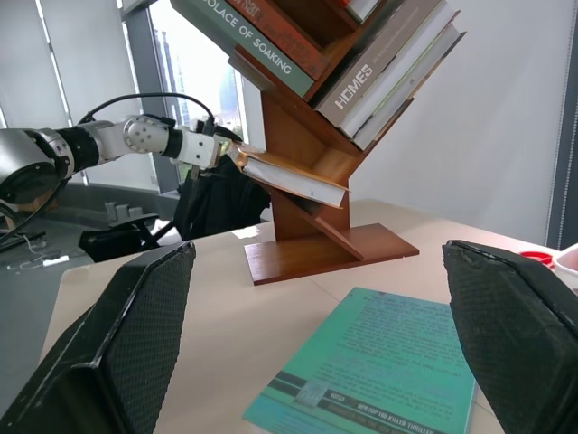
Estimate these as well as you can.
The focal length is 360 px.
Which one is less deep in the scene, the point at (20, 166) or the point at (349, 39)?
the point at (20, 166)

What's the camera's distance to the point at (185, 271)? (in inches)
3.7 inches

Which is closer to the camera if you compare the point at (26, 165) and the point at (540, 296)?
the point at (540, 296)

